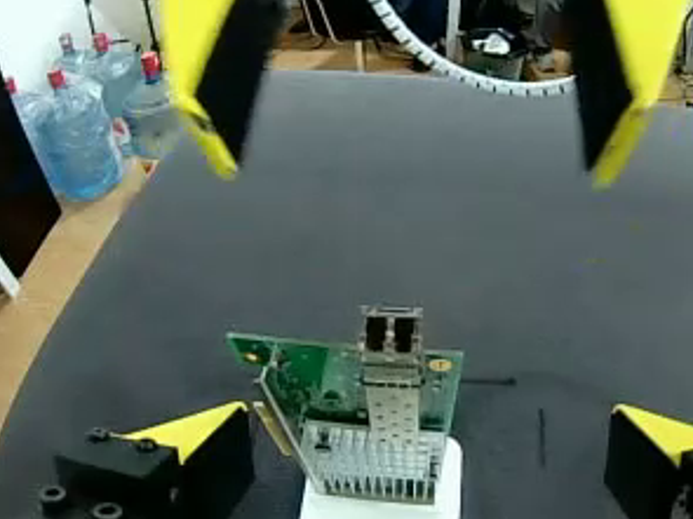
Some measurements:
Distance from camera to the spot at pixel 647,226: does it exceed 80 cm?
no

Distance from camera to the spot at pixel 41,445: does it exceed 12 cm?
yes

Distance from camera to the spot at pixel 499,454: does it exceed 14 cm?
yes

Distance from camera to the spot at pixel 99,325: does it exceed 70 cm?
no

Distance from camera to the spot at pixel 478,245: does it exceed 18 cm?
yes

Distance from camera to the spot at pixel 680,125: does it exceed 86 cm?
no

